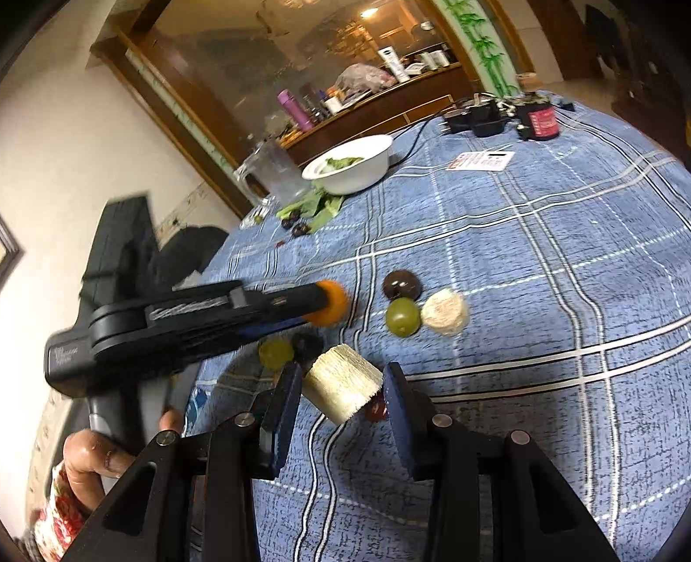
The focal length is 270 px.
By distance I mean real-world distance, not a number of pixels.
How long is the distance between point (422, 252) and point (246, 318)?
159 millimetres

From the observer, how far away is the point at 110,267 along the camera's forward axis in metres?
0.099

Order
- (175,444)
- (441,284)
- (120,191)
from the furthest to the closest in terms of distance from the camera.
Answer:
(120,191) > (441,284) > (175,444)

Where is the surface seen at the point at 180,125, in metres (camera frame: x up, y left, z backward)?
(0.982, 1.002, -1.218)

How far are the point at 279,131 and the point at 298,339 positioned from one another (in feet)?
4.628

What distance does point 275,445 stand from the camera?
66 millimetres

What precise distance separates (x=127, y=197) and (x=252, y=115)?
1.467m

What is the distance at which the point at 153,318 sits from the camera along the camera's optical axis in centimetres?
9.3

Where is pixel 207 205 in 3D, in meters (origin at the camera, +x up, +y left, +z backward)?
(0.531, 0.933, -1.608)

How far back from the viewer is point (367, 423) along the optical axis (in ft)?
0.466

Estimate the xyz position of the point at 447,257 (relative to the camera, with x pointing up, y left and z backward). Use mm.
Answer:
(20, -82, -206)

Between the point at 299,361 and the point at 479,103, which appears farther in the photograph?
the point at 479,103

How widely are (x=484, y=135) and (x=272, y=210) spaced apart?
0.490 m

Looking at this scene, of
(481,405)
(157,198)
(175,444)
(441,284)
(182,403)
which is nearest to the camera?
(175,444)

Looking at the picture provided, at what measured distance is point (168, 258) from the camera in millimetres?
1157

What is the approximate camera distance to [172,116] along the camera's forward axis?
1.170m

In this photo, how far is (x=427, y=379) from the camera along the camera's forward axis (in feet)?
0.463

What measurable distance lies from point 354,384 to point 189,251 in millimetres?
1413

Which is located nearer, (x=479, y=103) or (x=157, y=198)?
(x=479, y=103)

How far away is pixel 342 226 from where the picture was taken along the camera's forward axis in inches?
13.12

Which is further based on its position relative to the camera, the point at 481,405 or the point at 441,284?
the point at 441,284

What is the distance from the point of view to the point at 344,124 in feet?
3.184

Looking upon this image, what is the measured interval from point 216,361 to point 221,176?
1.526 m
